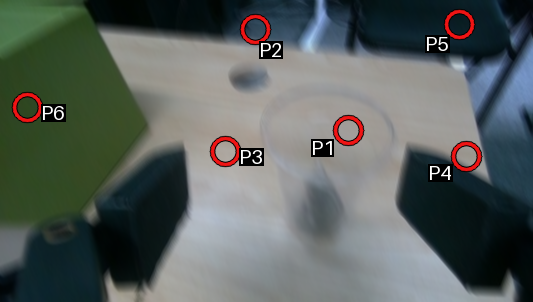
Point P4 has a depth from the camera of 243 millimeters.
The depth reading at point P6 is 175 millimeters.
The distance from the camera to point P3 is 268 millimeters.
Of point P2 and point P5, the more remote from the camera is point P2.
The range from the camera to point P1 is 173 millimeters.
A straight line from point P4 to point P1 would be 145 millimeters long.
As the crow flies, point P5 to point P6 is 944 millimeters.
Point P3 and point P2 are 1669 millimeters apart.
